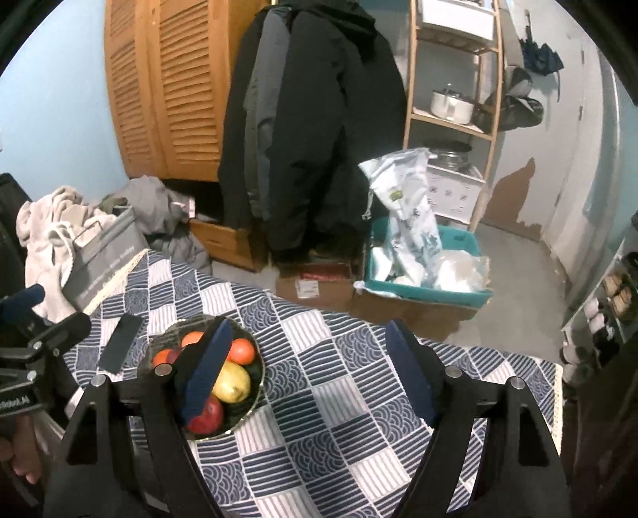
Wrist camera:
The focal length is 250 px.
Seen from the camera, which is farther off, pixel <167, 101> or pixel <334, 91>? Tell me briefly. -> Checking pixel <167, 101> against pixel <334, 91>, the farther from the camera turns out to be pixel <167, 101>.
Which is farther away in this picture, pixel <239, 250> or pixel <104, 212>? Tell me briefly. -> Comparing pixel <239, 250> with pixel <104, 212>, the object at greater depth is pixel <239, 250>.
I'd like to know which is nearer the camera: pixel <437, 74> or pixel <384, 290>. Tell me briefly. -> Depth-wise, of pixel <437, 74> and pixel <384, 290>, the nearer is pixel <384, 290>.
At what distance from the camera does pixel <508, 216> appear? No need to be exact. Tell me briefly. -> Relative to the camera, pixel <508, 216> sits at a depth of 129 cm.
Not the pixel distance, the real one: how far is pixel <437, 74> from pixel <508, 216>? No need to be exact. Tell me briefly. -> A straight line from pixel <437, 74> to pixel <508, 216> would be 118 cm long.
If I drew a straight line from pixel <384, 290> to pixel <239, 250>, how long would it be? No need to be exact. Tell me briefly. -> In the real scene, pixel <384, 290> and pixel <239, 250> are separated by 63 cm, point to point.
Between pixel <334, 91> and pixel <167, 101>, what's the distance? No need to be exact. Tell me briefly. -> The direct distance between pixel <334, 91> and pixel <167, 101> works out to 61 cm.
